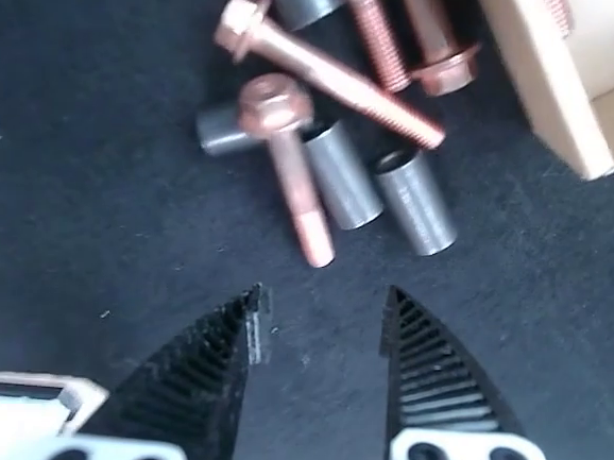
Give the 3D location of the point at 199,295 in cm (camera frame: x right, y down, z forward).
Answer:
(-4.6, 2.8, 20.4)

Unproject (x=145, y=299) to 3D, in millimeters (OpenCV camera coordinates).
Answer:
(-70, 30, 206)

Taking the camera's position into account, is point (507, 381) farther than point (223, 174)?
Yes

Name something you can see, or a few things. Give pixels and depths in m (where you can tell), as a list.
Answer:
- box (541, 85)
- bolt (294, 182): 0.170 m

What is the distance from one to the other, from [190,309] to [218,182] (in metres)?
0.061

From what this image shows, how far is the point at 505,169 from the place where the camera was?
0.581 ft

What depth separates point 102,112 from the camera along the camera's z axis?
0.171 m

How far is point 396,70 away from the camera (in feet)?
0.519

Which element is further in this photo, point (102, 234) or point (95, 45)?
point (102, 234)

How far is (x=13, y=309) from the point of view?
0.697 ft

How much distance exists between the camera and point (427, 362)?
3.93 inches

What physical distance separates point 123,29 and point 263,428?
187mm

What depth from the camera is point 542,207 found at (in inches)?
7.21

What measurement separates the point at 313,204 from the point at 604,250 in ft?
0.375

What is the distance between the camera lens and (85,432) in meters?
0.081

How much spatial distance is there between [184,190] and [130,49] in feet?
0.171

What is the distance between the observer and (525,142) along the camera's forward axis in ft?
0.571
